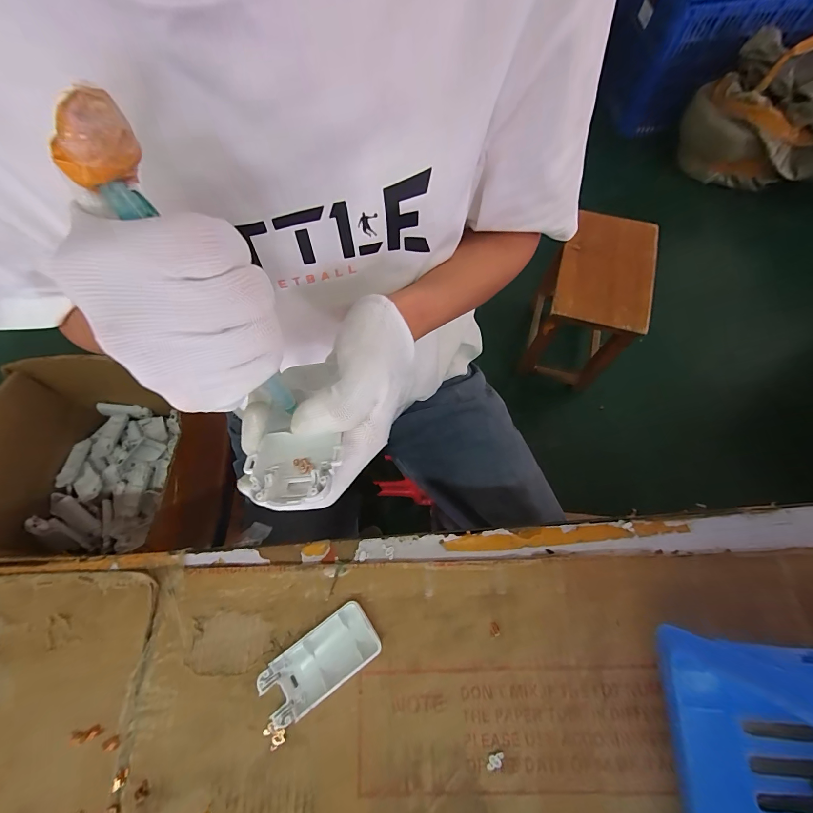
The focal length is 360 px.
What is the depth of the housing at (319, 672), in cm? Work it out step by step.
Edges: (270, 719), (377, 634)
Actual size ≈ 11.2 cm
Size in pixels = √((377 − 270)² + (719 − 634)²) = 137 px
Distance from the camera = focal length × actual size / size in pixels = 360 × 11.2 / 137 = 29.4 cm
